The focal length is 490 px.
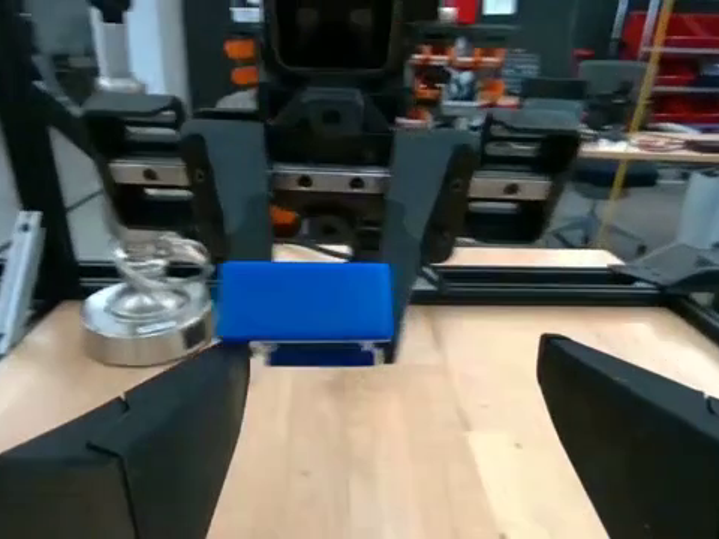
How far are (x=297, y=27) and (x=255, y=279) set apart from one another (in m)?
0.117

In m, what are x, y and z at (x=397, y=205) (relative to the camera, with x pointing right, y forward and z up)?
(0.012, 0.156, 0.020)

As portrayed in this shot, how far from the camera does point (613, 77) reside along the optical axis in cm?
238.3

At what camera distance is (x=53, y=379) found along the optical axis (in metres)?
0.409

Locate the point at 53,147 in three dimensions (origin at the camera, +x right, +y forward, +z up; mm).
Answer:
(-307, 471, 122)

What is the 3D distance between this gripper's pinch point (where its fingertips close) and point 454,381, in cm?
34.3

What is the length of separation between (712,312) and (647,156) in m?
1.664

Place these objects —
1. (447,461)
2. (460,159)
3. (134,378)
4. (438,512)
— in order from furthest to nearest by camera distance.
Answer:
(134,378)
(447,461)
(438,512)
(460,159)

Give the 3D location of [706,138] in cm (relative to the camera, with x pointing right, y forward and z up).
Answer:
(155.5, 219.6, 58.9)

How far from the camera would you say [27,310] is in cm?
47.3

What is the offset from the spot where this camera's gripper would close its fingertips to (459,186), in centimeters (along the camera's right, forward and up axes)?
(2.8, 6.1, 4.8)

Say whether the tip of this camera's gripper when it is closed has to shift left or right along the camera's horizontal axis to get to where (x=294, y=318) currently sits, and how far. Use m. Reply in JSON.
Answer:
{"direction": "left", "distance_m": 0.021}

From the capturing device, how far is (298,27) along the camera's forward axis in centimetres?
17.6

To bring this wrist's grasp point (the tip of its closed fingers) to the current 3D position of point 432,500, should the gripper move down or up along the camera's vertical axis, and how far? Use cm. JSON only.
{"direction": "down", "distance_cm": 13.3}

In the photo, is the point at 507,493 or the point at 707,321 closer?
the point at 507,493

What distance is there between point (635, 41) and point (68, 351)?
196.95 inches

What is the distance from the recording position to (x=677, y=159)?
1.962m

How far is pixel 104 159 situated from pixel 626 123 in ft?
8.447

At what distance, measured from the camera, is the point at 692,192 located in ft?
9.801

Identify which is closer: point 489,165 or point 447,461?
point 489,165

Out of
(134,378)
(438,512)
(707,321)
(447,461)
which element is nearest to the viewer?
(438,512)

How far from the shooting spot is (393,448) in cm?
35.8

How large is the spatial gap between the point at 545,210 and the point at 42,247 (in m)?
0.509

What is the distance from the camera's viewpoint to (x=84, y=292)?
539 mm

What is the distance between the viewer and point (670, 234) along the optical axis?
10.278ft

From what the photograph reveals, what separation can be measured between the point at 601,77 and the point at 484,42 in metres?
0.910

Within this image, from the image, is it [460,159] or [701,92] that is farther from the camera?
[701,92]
